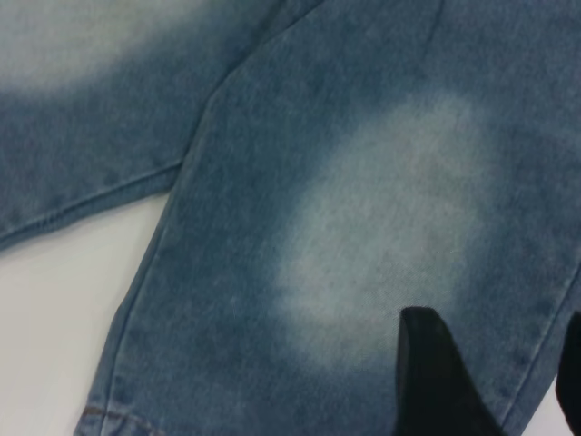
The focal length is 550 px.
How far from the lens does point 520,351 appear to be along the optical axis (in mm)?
299

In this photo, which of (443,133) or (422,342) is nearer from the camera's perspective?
(422,342)

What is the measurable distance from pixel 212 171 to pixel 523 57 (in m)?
0.19

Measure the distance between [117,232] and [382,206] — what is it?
0.14m

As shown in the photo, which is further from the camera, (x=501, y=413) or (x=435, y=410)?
(x=501, y=413)

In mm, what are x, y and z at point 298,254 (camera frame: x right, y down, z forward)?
(1, 16, 296)

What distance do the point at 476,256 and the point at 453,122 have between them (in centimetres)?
7.8

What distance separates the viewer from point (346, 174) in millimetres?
308

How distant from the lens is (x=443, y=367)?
0.10 metres

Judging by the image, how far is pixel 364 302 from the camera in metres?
0.30

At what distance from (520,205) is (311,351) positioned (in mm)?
142

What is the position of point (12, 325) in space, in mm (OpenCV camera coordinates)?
(-144, 51, 284)

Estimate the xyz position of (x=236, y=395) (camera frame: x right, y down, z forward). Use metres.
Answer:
(-0.030, 0.086, 0.282)

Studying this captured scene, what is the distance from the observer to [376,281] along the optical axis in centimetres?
29.9

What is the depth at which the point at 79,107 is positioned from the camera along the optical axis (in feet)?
1.00

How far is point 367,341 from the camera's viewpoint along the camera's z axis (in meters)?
0.29

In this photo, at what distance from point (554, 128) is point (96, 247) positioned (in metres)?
0.26

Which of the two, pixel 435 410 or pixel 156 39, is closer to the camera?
pixel 435 410

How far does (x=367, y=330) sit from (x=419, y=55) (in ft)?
0.53

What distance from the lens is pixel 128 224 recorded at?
0.980 feet

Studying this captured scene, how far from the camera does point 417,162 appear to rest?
315mm
